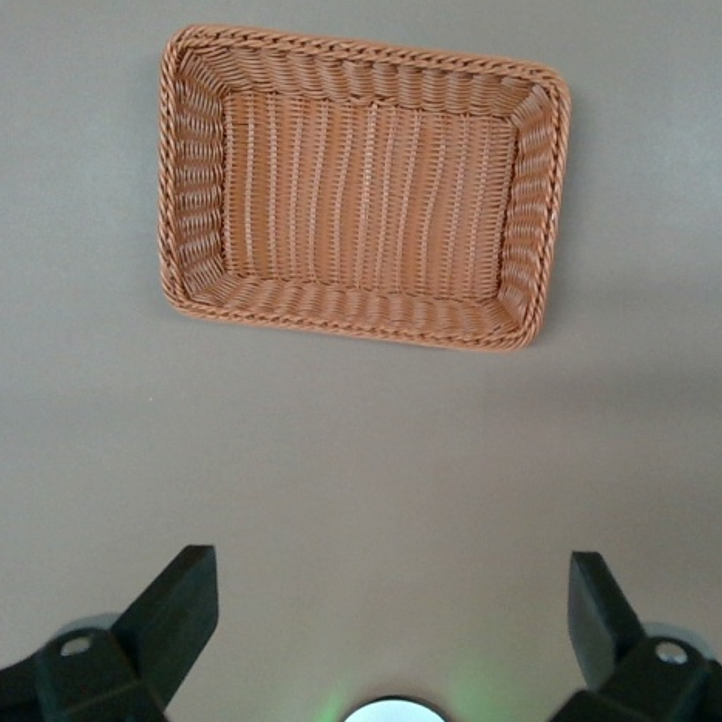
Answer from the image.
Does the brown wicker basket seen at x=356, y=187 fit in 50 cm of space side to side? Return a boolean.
True
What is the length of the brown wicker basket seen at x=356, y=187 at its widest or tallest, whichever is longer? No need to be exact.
34 cm.
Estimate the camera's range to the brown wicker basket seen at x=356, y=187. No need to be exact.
57 cm.
